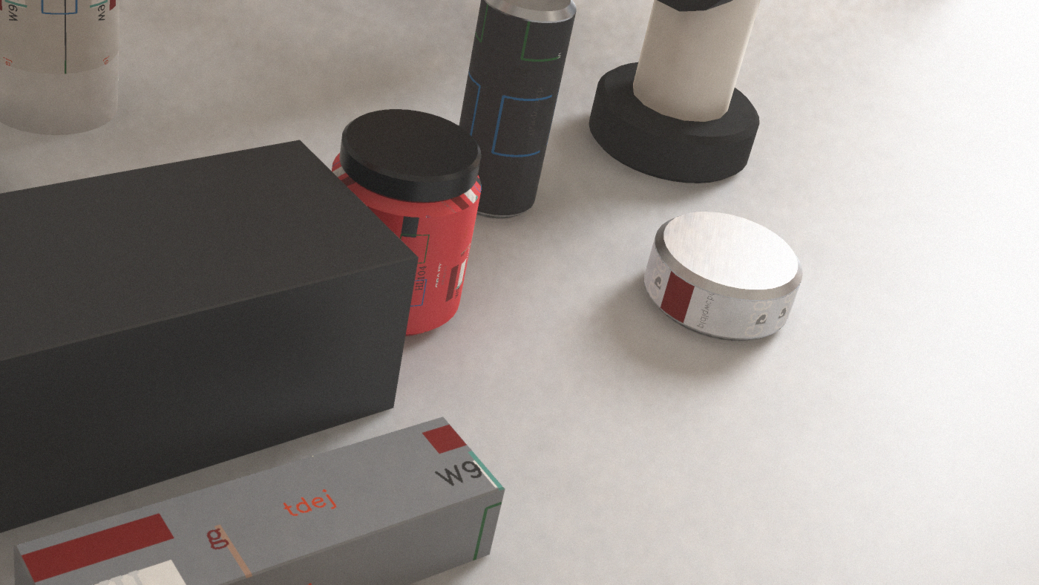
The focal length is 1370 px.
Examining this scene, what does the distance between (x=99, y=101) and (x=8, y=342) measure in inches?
13.01

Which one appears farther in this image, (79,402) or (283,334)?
(283,334)

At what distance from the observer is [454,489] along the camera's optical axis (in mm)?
563

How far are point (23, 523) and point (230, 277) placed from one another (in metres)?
0.130

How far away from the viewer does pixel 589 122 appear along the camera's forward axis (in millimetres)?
927

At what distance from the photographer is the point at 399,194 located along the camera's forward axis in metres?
0.654

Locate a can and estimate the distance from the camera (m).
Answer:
(722, 275), 0.745 m

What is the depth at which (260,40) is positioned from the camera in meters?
0.953

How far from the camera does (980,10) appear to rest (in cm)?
126.5

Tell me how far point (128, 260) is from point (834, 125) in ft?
1.963

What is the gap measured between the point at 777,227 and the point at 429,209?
293mm

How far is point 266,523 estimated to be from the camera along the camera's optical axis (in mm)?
530

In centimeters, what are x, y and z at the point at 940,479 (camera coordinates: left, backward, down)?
(-21.2, -69.2, 9.4)

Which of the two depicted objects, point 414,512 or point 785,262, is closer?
point 414,512

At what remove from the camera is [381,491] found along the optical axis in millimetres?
555

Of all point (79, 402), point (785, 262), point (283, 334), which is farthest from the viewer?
point (785, 262)

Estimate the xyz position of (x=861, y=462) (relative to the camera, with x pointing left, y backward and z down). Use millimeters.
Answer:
(-172, -691, 86)

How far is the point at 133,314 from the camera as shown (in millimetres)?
540
